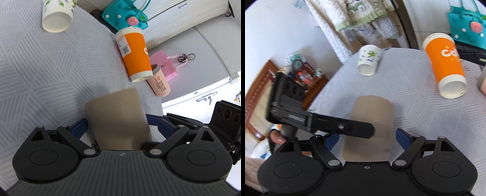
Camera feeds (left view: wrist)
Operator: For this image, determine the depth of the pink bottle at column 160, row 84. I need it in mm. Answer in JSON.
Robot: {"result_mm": 351}
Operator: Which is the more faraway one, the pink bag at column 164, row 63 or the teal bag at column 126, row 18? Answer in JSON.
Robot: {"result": "pink bag"}
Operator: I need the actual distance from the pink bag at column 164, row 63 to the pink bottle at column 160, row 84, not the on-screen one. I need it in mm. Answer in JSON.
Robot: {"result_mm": 671}
